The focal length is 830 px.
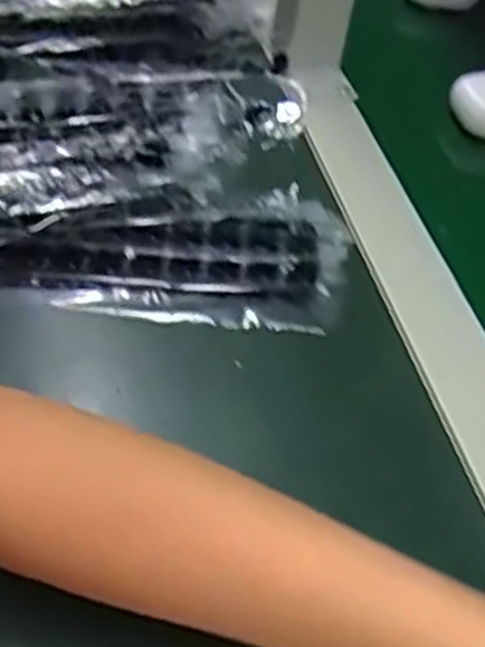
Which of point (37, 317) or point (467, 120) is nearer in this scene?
point (37, 317)

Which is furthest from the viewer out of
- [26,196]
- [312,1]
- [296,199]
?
[312,1]

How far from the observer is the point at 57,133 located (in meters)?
0.40

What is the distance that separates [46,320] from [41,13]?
0.23 m

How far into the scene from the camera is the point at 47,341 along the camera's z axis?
411 mm

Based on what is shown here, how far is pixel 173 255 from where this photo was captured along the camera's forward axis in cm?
40.4

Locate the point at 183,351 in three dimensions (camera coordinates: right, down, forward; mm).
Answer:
(-31, 14, 436)

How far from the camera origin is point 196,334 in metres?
0.43

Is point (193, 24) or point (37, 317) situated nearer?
point (37, 317)

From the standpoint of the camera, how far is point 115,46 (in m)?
0.52

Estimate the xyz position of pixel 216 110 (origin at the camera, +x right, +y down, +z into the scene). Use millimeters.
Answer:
(-15, -120, 455)

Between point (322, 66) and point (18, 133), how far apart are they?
226 millimetres

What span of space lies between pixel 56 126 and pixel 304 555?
249 mm

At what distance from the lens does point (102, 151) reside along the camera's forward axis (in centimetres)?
40.8

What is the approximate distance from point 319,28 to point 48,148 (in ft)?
0.71

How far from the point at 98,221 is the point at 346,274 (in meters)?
0.12

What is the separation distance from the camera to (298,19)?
50.8 cm

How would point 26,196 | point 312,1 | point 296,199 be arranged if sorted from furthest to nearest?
point 312,1 → point 296,199 → point 26,196

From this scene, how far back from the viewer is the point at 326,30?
1.696 ft

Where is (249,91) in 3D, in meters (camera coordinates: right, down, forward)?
(0.005, -0.149, 0.520)

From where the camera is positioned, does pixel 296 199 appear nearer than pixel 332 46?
Yes

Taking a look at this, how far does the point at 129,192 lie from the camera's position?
39.7cm
